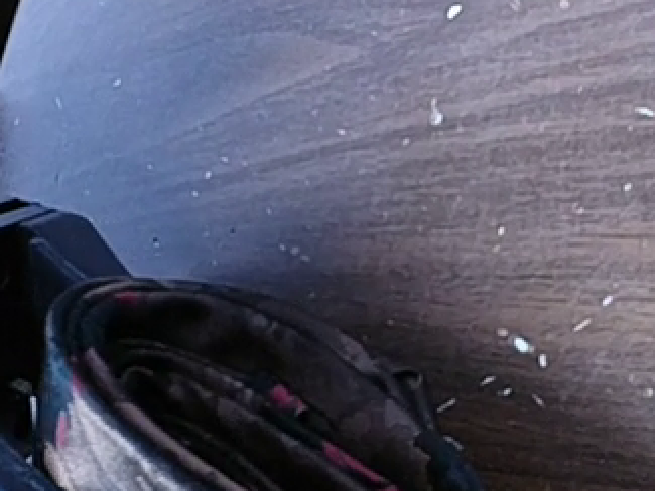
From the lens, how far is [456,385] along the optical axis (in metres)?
0.120

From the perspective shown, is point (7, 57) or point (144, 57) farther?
point (7, 57)

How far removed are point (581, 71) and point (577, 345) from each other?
0.050m

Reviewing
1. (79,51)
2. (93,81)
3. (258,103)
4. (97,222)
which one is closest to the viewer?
(258,103)

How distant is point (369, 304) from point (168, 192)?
9.4cm

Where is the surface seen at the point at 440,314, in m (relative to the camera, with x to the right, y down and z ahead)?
(0.021, 0.013, 0.127)

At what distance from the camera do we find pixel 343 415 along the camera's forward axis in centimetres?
11.5

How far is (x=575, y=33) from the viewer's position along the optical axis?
121 mm

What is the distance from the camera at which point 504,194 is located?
12.3cm

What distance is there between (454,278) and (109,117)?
176 mm

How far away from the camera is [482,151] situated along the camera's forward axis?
129 mm

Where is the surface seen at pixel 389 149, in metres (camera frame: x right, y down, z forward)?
(0.013, -0.021, 0.147)

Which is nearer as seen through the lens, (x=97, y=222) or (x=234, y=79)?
(x=234, y=79)

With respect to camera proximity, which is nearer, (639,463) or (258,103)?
(639,463)

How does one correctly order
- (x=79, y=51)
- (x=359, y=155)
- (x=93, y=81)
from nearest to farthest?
1. (x=359, y=155)
2. (x=93, y=81)
3. (x=79, y=51)

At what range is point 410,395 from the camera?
0.393 feet

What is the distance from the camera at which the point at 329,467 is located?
9.9cm

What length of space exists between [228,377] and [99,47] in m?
0.221

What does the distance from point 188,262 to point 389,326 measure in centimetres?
7.6

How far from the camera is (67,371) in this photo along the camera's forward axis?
9.7 centimetres

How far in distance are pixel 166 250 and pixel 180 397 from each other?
0.096 metres

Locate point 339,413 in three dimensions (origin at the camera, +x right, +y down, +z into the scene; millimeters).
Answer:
(2, 29, 116)

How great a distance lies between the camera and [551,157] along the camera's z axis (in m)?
0.118
